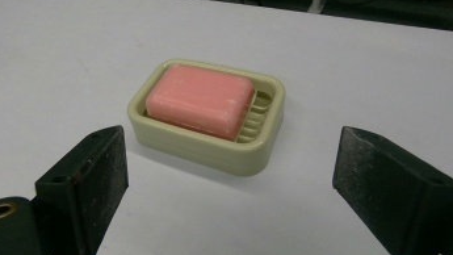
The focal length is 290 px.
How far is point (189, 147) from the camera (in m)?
0.226
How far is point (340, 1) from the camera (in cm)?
158.1
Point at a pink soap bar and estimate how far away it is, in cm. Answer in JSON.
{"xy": [198, 99], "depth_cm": 22.2}
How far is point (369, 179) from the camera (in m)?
0.085
